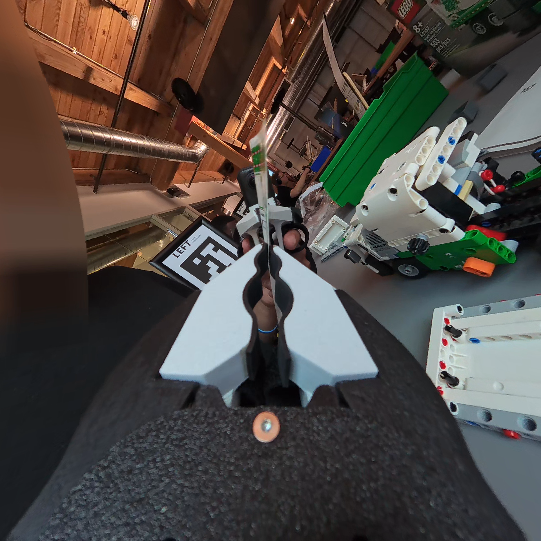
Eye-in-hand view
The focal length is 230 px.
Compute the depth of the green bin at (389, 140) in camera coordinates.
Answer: Approx. 19.2 inches
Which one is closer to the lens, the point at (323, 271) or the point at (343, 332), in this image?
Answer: The point at (343, 332)
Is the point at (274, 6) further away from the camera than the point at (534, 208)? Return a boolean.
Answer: True
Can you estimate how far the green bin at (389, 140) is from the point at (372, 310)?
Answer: Approx. 16.5 inches
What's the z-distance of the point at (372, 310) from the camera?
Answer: Approx. 10.3 inches
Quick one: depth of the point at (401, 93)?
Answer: Approx. 17.7 inches
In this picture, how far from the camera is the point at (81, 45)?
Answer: Approx. 90.5 inches
